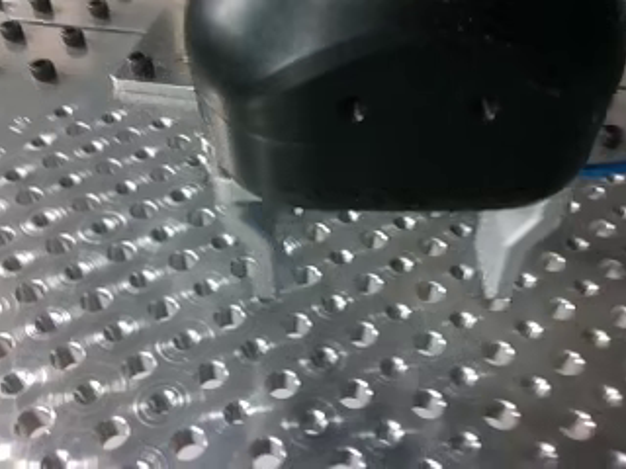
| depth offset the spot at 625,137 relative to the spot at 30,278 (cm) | 7 |
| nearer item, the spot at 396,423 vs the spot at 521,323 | spot at 396,423 |
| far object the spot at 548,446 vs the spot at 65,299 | spot at 65,299 |
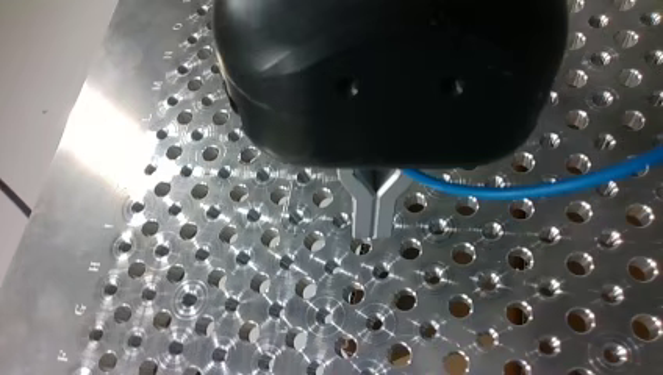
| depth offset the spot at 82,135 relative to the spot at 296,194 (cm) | 4 |
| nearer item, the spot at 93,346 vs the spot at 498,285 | spot at 498,285 |
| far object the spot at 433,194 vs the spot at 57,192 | spot at 57,192 |
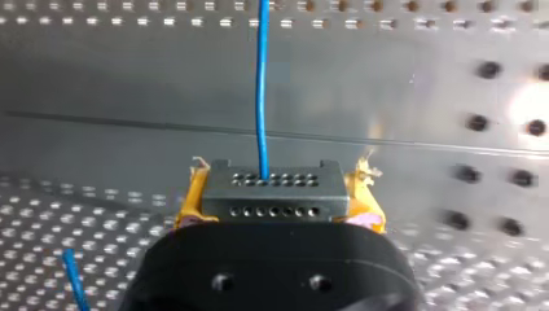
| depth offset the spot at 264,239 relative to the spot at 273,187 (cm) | -3 |
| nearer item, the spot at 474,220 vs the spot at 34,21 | spot at 474,220 |
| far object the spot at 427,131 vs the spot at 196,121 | spot at 196,121 |
